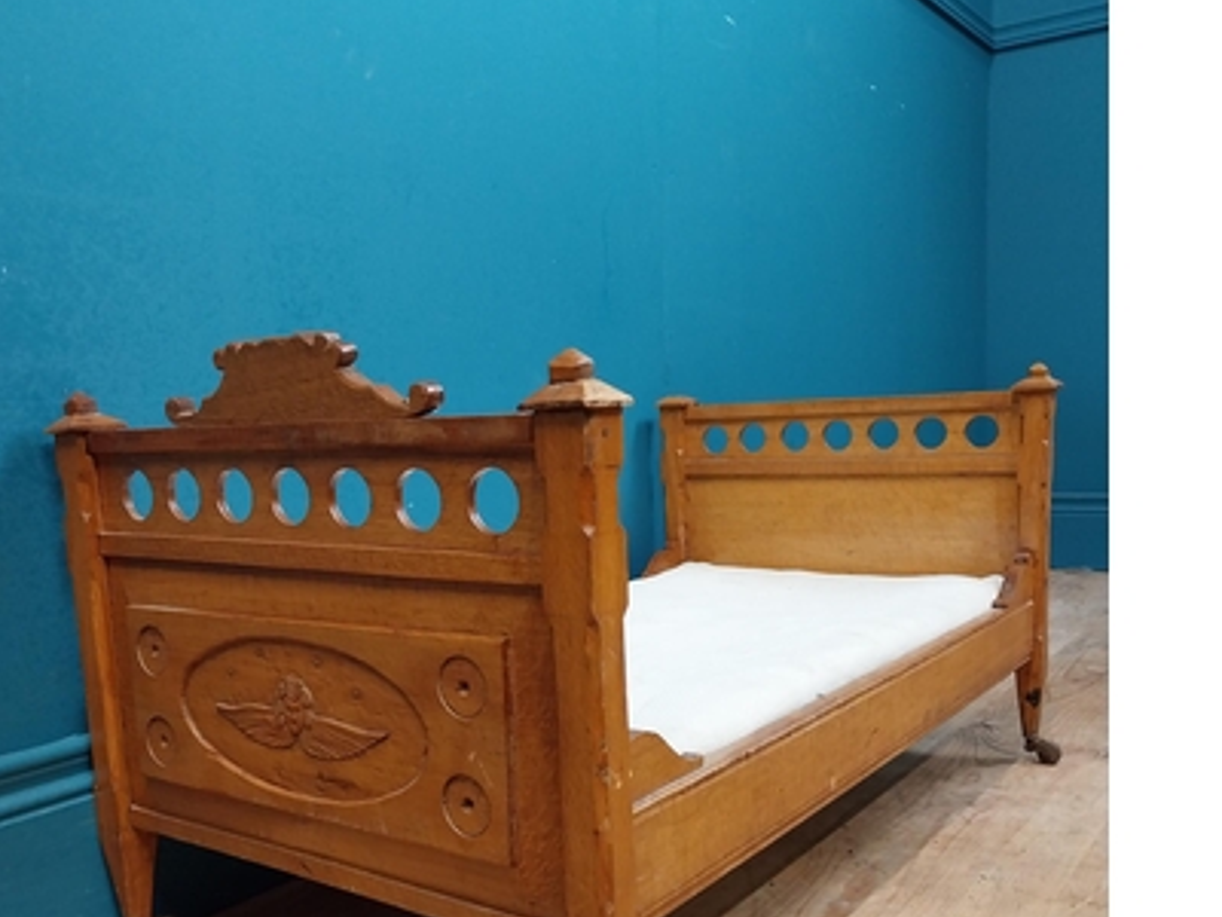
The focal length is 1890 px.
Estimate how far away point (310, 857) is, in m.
1.489
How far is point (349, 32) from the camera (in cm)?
188.0
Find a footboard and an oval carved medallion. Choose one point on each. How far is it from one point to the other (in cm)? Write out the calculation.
Footboard: pixel (331, 634), depth ≈ 142.5 cm
Oval carved medallion: pixel (307, 719), depth ≈ 145.9 cm
Gap across the image ≈ 7.1 cm
Depth gap = 145.9 − 142.5 = 3.4 cm
Distance = √(gap across the image² + depth gap²) = √(7.1² + 3.4²) = 7.9 cm
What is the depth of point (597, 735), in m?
1.275
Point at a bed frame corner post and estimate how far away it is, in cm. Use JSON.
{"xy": [591, 738], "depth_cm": 127.7}
